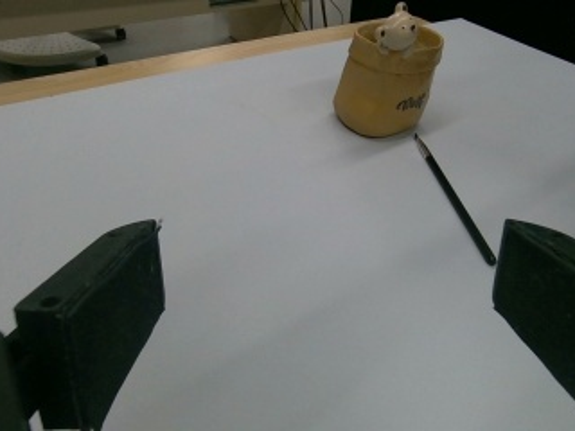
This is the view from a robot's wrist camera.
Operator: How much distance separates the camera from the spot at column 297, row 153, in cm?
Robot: 32.5 centimeters.
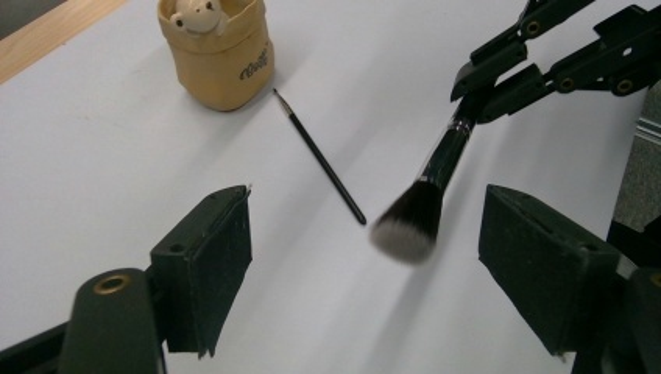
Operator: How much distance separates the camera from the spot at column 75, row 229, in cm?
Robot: 24.4 centimeters.
